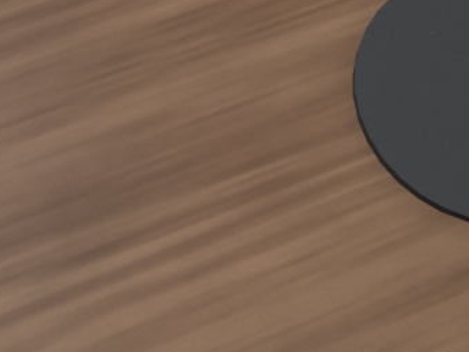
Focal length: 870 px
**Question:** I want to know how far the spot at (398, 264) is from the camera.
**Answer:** Approx. 26.0 cm

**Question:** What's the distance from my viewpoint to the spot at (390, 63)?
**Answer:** Approx. 27.9 cm

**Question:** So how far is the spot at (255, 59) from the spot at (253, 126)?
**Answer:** Approx. 2.3 cm

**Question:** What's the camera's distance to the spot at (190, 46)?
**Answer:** Approx. 28.4 cm

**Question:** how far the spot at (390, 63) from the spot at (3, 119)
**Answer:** Approx. 12.4 cm

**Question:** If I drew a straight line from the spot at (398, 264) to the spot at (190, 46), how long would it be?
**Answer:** Approx. 9.6 cm

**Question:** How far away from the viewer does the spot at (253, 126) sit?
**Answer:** Approx. 27.4 cm

